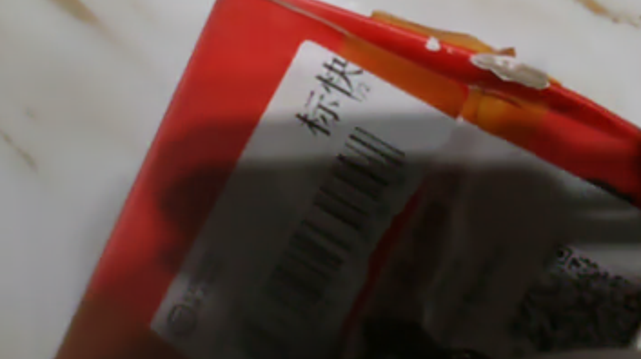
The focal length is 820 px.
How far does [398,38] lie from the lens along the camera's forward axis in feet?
0.59

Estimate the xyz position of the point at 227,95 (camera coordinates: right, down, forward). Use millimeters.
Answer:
(-20, -19, 180)

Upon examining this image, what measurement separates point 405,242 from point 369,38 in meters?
0.04

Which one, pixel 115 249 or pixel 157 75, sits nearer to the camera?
pixel 115 249

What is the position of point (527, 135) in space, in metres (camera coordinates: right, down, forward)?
(0.045, -0.010, 0.185)

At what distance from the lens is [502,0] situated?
1.074ft

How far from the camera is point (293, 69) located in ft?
0.58

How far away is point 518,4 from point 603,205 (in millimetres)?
155

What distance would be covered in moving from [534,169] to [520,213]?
10 millimetres

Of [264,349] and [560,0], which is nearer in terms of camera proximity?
[264,349]

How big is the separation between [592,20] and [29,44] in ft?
0.73

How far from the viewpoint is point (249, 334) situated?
181mm

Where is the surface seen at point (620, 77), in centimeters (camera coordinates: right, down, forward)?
(11.8, -4.1, 33.6)

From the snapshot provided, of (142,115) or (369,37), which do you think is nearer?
(369,37)

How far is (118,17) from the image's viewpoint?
0.32m

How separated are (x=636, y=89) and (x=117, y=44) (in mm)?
207

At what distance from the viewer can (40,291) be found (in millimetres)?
331

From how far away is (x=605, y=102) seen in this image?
1.107 ft

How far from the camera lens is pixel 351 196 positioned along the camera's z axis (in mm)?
177

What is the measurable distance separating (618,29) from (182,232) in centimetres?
22.2

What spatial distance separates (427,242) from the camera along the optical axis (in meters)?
0.18
